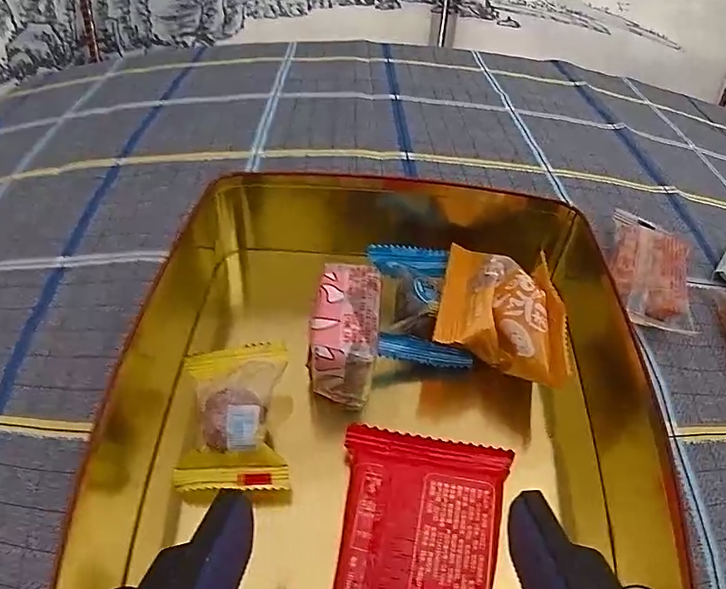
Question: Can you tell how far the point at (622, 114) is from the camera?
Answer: About 18.5 inches

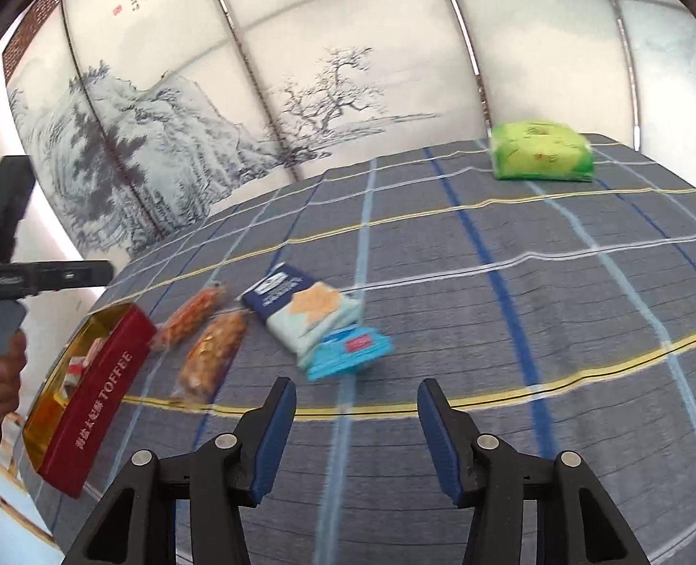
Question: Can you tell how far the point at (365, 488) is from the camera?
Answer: About 4.6 inches

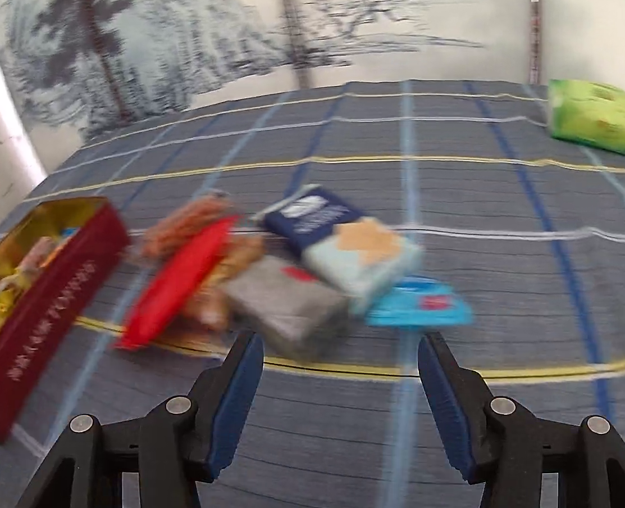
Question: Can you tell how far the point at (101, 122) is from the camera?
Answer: About 31.5 inches

